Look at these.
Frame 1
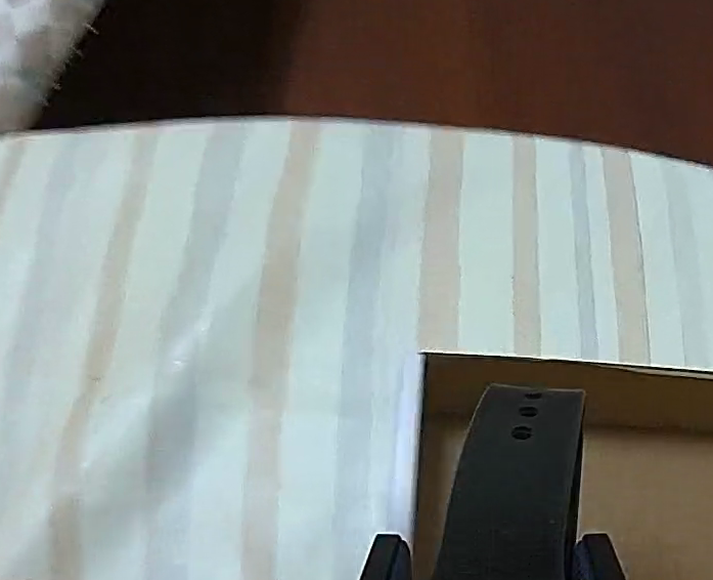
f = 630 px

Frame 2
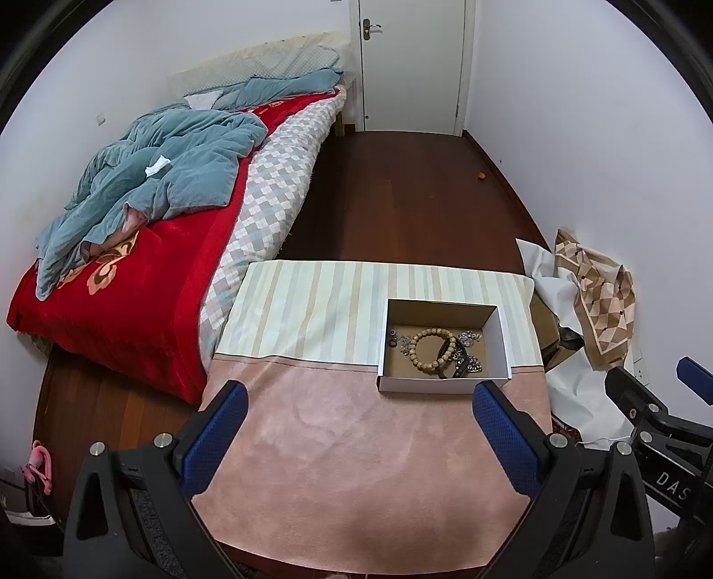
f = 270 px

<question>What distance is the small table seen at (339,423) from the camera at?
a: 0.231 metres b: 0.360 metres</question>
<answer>b: 0.360 metres</answer>
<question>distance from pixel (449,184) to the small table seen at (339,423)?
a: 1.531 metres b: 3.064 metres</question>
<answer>a: 1.531 metres</answer>
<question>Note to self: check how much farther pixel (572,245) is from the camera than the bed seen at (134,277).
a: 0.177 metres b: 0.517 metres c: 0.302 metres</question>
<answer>c: 0.302 metres</answer>
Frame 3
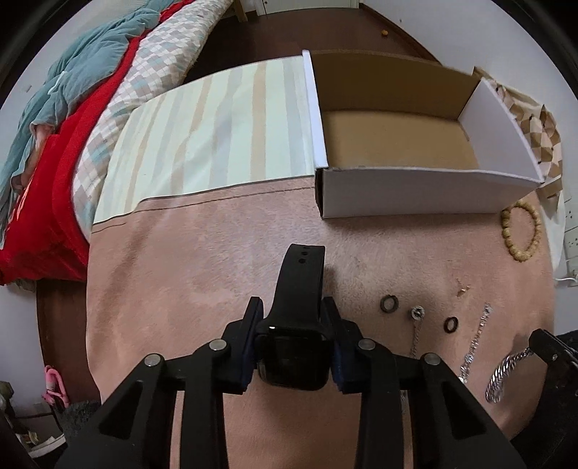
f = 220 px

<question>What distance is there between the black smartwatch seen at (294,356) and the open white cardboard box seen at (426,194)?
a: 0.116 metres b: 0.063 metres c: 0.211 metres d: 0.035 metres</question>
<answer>a: 0.116 metres</answer>
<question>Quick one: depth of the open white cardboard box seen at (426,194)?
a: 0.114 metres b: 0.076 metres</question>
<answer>a: 0.114 metres</answer>
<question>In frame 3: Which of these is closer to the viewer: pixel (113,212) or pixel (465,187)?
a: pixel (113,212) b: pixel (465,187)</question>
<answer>b: pixel (465,187)</answer>
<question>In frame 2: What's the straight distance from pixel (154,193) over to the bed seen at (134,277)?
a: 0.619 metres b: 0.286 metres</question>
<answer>b: 0.286 metres</answer>
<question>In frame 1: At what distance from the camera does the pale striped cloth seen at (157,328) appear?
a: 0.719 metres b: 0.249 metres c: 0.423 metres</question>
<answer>b: 0.249 metres</answer>
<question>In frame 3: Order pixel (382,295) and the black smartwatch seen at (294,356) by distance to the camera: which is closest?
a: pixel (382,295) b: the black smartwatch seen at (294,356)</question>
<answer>b: the black smartwatch seen at (294,356)</answer>
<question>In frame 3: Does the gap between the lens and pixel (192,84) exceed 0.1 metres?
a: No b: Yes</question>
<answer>b: Yes</answer>
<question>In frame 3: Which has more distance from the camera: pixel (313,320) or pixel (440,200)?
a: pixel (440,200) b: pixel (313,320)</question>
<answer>a: pixel (440,200)</answer>
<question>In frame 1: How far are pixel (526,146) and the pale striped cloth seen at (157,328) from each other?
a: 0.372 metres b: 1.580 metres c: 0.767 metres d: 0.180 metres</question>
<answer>d: 0.180 metres</answer>
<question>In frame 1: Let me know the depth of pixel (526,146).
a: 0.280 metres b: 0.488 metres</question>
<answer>a: 0.280 metres</answer>
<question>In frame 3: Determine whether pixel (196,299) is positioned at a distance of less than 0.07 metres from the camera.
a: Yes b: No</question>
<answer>b: No</answer>
